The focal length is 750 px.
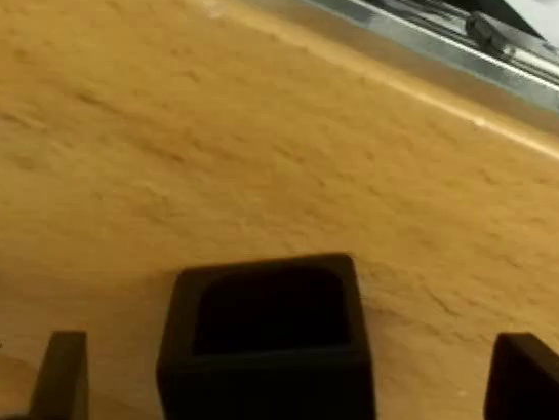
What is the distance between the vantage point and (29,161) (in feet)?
0.575

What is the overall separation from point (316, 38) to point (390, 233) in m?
0.050

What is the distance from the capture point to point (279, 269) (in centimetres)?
18.3

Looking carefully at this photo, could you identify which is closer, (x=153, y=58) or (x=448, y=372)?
(x=153, y=58)

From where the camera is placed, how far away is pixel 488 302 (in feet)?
0.638

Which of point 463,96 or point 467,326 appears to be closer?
point 463,96

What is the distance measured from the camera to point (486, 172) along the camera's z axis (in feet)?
0.587

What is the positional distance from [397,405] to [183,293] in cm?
6.9

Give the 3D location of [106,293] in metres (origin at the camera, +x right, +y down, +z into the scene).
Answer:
(-0.045, 0.022, 0.192)

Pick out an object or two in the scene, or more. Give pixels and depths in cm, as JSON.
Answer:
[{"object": "bench", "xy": [64, 107], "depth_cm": 17.0}]

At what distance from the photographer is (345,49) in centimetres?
16.8

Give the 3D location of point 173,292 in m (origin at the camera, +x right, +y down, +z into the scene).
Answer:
(-0.026, 0.020, 0.183)

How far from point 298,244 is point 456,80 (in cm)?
5.2

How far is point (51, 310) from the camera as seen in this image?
0.194m

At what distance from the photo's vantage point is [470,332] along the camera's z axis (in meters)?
0.198

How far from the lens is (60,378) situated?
0.127 m

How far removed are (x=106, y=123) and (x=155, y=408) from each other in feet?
0.279
